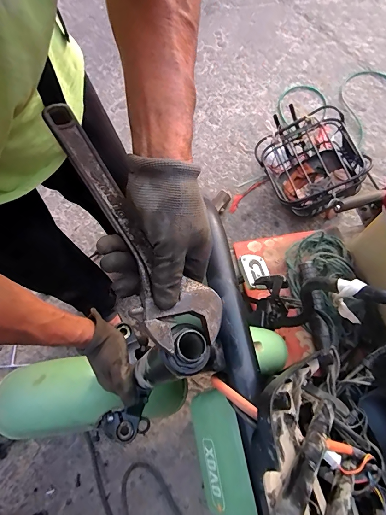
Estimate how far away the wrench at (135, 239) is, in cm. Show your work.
Edges: (43, 116), (217, 337)
Physical size parallel to the image plane: about 27.5 cm
Apparent size = sqrt((217 - 43)^2 + (337 - 116)^2) = 281 px
Focal length: about 320 px
Distance from the camera = focal length * physical size / apparent size = 320 * 27.5 / 281 = 31.3 cm
